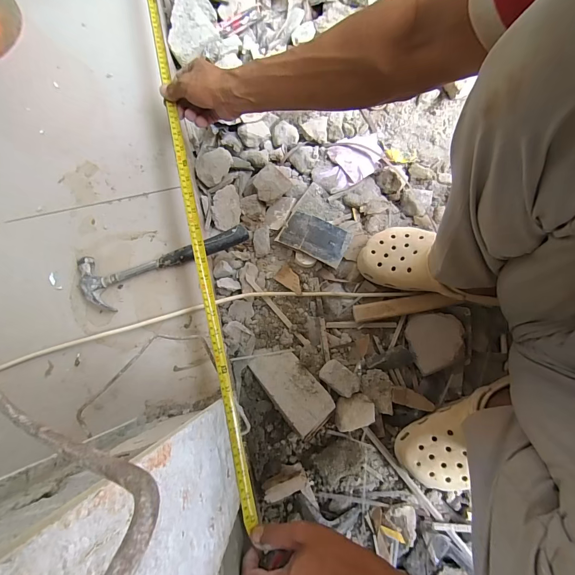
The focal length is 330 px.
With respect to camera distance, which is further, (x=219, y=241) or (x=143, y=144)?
(x=143, y=144)

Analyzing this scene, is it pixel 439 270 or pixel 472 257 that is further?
pixel 439 270

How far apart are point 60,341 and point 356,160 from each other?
22.89 inches

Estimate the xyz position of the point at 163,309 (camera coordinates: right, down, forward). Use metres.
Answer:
(-0.196, 0.035, 0.518)

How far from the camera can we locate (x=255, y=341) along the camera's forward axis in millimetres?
562

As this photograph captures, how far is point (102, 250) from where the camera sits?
54.0cm

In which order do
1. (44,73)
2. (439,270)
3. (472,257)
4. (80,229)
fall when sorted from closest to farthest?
1. (472,257)
2. (439,270)
3. (80,229)
4. (44,73)

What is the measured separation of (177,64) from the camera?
71.2 centimetres

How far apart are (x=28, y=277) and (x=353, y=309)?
21.18 inches

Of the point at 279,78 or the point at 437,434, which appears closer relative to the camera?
the point at 279,78

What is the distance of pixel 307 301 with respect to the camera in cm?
58.7

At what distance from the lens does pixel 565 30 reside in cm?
13.9

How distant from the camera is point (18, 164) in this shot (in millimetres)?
570

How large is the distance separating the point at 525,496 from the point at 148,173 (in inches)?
25.03

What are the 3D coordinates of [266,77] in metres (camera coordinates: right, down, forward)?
(-0.025, -0.256, 0.397)

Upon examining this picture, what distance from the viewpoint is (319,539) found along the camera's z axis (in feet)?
1.124

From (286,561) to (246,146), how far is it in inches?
24.97

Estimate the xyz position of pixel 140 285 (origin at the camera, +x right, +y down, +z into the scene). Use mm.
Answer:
(-238, -3, 526)

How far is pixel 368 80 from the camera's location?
1.111 feet

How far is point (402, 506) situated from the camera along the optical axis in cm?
51.5

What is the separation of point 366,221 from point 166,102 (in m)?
0.385

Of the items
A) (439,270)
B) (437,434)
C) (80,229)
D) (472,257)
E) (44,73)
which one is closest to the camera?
(472,257)

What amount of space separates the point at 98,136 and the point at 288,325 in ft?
1.565
